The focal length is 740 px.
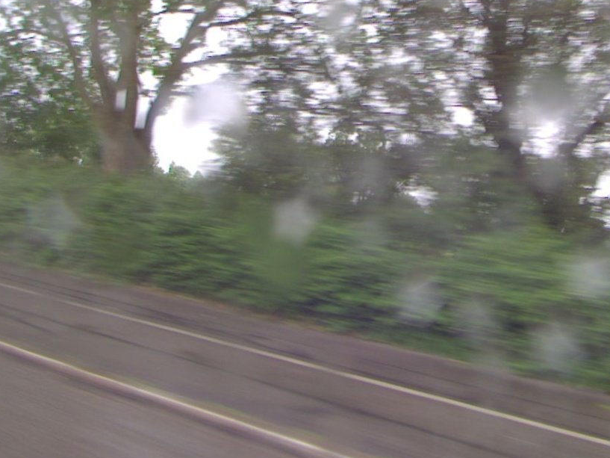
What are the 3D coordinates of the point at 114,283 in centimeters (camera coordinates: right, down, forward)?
(-291, 81, 1175)

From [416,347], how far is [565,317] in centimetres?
188

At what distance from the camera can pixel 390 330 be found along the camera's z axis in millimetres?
9292

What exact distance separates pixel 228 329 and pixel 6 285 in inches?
132

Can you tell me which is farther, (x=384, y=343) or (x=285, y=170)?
(x=285, y=170)

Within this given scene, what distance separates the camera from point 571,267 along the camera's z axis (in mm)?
7889

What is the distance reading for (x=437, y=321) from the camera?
28.3 ft

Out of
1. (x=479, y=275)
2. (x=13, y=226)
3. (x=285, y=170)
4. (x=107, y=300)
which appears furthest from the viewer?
(x=13, y=226)

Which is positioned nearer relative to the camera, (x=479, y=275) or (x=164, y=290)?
(x=479, y=275)

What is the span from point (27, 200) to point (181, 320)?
216 inches

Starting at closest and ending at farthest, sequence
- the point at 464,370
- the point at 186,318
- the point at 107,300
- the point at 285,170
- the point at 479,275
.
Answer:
the point at 464,370 → the point at 479,275 → the point at 186,318 → the point at 107,300 → the point at 285,170

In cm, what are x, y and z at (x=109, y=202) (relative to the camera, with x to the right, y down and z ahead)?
(-320, -43, 1259)

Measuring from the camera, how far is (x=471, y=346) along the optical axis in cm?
850

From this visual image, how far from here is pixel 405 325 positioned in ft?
29.9

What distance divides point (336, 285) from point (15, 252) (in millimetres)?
6905

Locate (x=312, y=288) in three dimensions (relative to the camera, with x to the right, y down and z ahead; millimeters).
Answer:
(113, 743, 9505)

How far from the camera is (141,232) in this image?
11846 millimetres

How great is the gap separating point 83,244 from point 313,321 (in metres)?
4.42

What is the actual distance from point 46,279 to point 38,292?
141 centimetres

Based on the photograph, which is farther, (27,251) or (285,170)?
(27,251)

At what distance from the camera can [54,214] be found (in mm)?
13247

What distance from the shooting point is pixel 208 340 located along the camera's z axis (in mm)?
8132

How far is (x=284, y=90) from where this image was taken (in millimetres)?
15330
